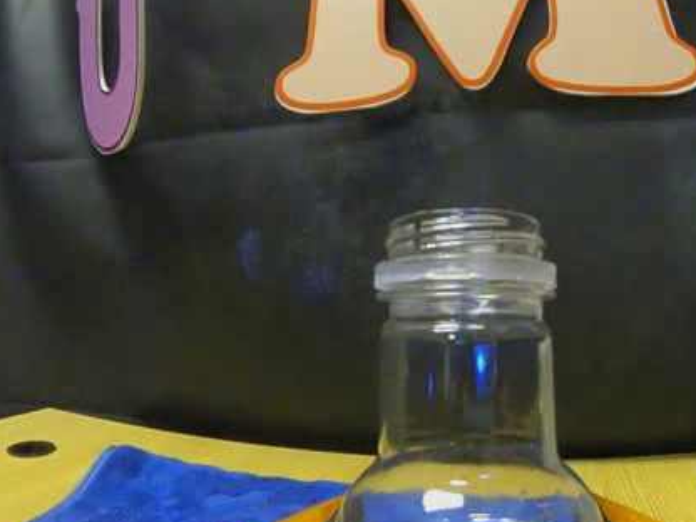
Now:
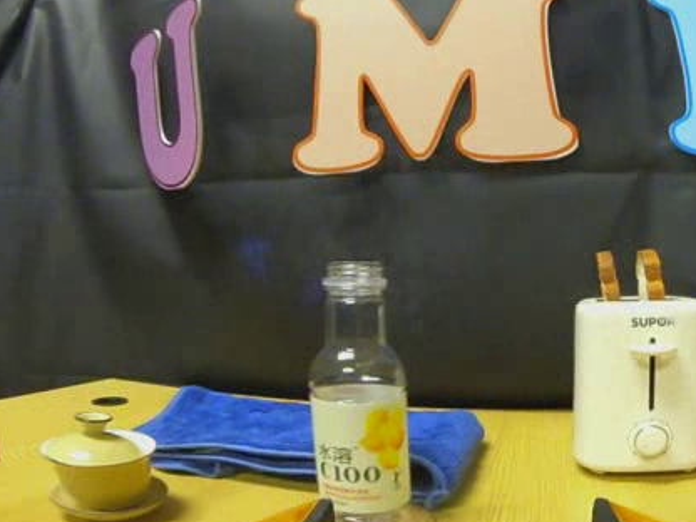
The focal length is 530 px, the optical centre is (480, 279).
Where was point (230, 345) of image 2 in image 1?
[193, 371]
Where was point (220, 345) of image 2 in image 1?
[183, 369]
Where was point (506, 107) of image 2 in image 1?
[599, 21]
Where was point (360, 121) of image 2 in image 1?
[380, 35]
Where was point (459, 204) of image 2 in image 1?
[532, 158]
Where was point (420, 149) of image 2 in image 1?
[474, 74]
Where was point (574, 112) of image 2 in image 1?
[693, 34]
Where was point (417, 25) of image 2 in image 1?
out of view
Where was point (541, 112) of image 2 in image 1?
[650, 30]
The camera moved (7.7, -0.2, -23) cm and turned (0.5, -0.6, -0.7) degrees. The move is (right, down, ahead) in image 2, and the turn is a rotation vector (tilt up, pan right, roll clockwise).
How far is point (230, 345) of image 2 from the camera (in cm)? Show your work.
Match in image 1: (193, 371)
Lens distortion: too large to triangulate
Depth ~ 72.2 cm
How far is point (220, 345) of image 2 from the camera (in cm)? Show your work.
Match in image 1: (183, 369)
Lens distortion: too large to triangulate
Depth ~ 72.5 cm
